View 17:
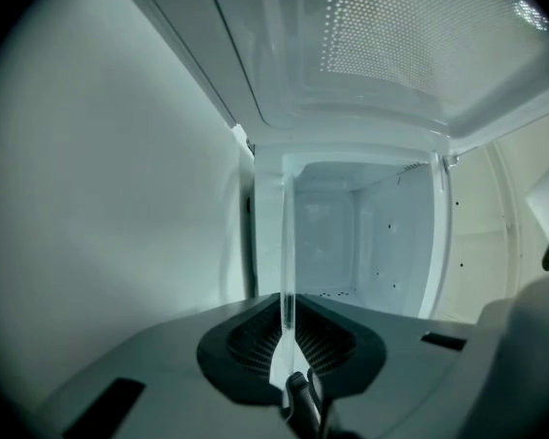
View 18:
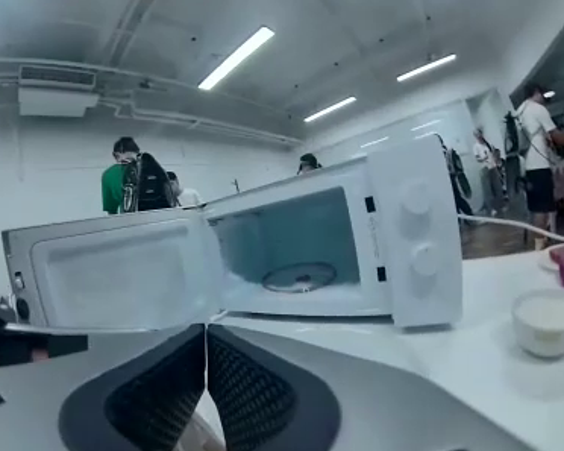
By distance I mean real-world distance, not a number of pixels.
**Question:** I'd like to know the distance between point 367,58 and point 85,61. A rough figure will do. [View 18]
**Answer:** 482 centimetres.

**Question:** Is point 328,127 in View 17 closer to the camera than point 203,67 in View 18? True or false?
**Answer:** True.

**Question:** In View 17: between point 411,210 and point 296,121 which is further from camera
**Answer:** Point 411,210.

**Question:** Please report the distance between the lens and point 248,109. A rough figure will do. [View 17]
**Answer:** 8 centimetres.

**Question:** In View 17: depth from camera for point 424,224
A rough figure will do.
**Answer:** 12 centimetres.

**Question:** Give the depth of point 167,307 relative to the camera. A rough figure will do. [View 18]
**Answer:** 35 centimetres.

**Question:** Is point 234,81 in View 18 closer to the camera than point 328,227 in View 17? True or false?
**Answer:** False.

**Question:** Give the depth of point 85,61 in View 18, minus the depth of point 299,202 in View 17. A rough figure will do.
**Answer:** 135 centimetres.

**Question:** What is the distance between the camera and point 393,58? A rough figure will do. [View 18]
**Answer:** 395 centimetres.

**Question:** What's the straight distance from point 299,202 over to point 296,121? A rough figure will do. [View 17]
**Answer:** 28 centimetres.

